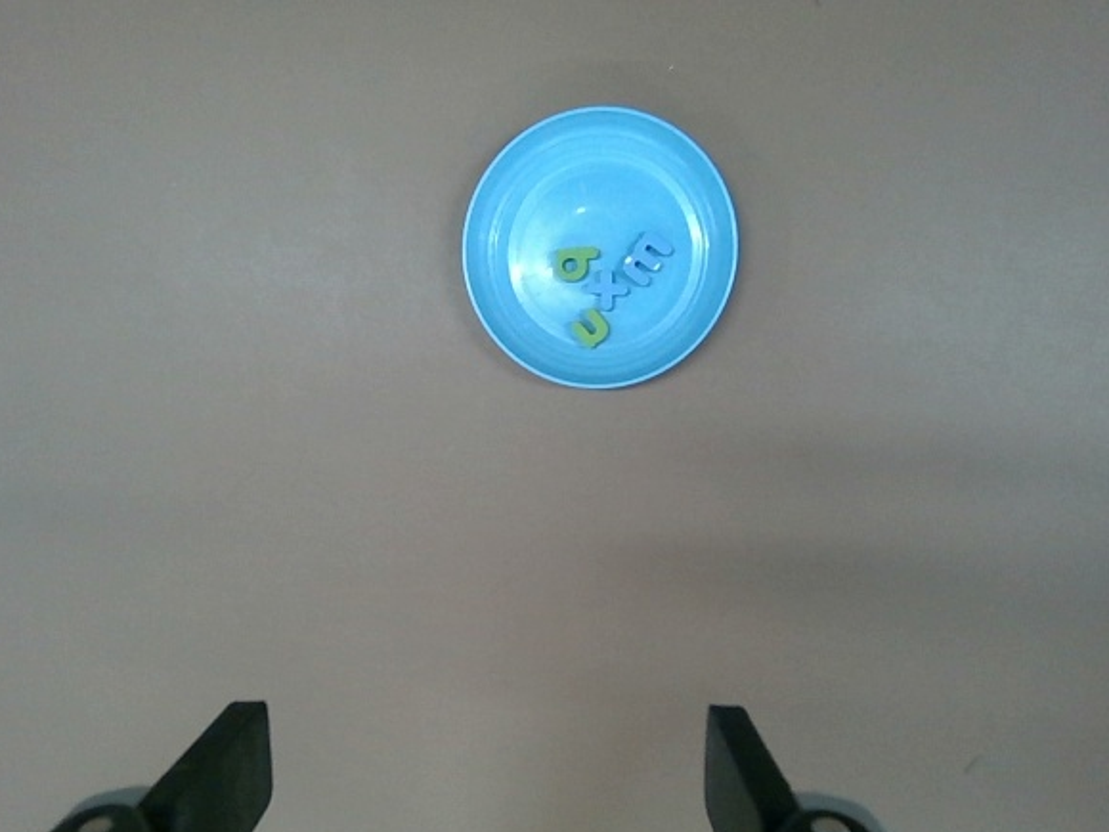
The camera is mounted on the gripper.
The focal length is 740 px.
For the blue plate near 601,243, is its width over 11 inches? no
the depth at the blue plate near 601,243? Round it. 22 inches
